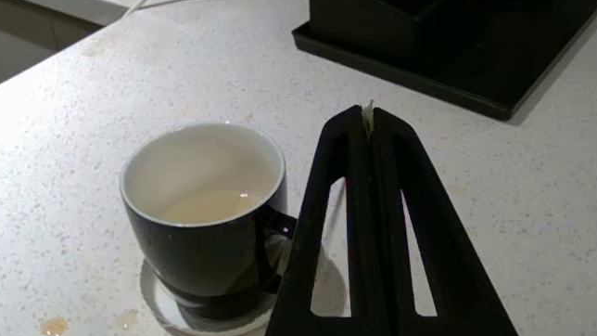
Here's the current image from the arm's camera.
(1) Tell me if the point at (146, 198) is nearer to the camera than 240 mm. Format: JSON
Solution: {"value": false}
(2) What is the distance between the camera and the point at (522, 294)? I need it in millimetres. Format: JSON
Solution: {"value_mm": 384}
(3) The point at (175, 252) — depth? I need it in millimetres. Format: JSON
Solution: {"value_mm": 323}
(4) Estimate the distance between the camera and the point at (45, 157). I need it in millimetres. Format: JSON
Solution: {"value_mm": 512}
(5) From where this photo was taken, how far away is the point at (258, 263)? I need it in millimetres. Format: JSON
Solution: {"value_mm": 347}
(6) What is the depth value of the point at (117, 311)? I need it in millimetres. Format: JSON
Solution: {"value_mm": 390}
